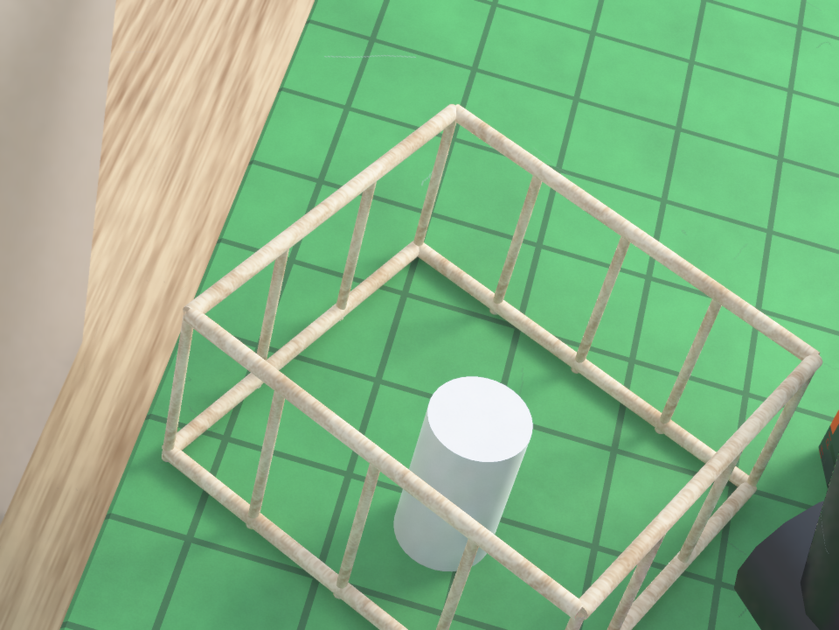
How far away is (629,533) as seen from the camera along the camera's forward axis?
2.879 feet

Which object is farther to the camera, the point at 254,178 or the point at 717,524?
the point at 254,178

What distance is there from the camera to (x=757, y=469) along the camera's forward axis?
2.914 feet

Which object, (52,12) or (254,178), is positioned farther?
(52,12)

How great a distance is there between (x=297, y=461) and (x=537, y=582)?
0.542ft

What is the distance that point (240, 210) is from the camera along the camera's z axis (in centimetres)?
95.7

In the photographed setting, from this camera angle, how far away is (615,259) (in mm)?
874

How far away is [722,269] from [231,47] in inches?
50.33

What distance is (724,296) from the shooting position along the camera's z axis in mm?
845

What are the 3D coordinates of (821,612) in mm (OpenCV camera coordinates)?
(128, 94, 660)

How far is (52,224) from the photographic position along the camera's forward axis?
160.4 cm

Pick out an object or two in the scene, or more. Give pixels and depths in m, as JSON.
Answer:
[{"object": "cylinder", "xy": [463, 466], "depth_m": 0.795}]

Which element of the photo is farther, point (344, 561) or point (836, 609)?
point (344, 561)

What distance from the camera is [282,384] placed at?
77.3 cm

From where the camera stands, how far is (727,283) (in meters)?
0.985

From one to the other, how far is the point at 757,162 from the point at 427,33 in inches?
7.06

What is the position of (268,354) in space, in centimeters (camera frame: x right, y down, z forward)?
(-6.6, 1.7, 90.4)

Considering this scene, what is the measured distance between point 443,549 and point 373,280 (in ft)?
0.491
